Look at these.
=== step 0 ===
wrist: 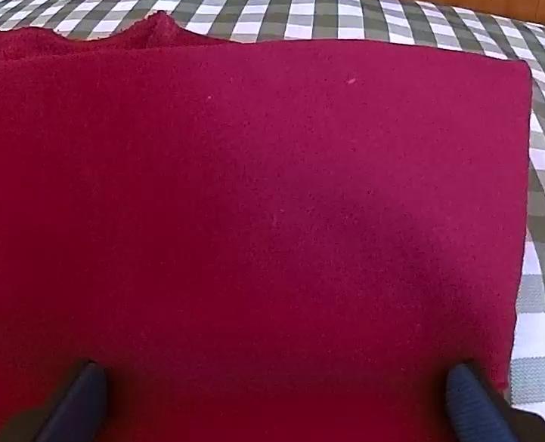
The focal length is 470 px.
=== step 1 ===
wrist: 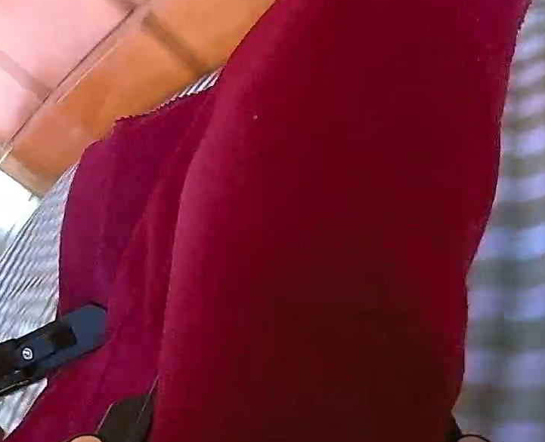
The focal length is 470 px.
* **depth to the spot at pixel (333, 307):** 7 cm
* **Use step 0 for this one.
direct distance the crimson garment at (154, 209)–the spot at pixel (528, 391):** 13 cm
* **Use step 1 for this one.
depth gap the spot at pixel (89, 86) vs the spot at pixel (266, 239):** 69 cm
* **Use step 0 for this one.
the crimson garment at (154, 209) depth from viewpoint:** 13 cm
